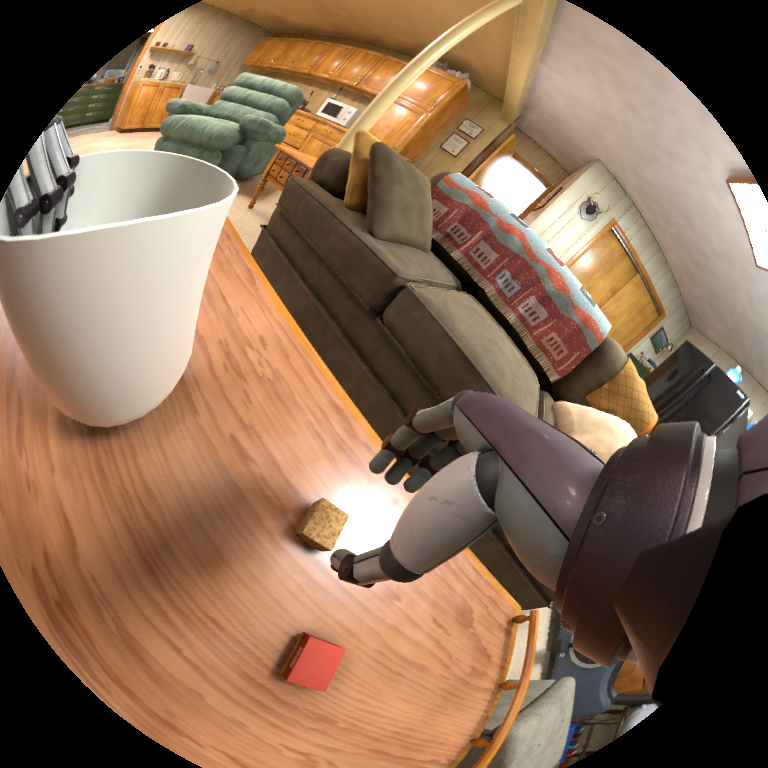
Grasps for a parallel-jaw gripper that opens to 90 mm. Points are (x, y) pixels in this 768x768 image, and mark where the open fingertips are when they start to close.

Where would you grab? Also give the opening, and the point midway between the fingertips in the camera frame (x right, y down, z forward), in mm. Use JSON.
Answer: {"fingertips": [[281, 649], [338, 669]], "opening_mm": 62, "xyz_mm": [-68, 255, 128]}

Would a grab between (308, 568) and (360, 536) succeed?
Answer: No

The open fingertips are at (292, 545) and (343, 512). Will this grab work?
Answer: Yes

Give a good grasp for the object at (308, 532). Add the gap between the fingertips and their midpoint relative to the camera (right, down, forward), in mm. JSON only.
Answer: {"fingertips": [[295, 510], [341, 540]], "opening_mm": 57, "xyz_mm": [-66, 144, 226]}

